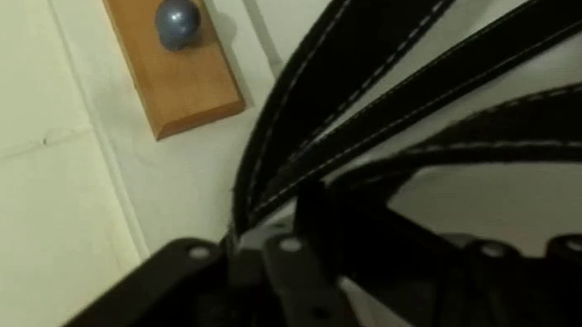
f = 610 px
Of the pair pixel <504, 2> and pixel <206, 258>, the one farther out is pixel <504, 2>.
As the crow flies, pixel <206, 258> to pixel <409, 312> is 49 mm.
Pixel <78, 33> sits 275 mm from the camera.
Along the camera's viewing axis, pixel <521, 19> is 348 mm out.
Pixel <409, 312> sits 139 mm from the camera.
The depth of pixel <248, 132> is 289 mm.
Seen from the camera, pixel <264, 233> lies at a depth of 140 mm.
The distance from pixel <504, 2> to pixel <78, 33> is 237 mm.
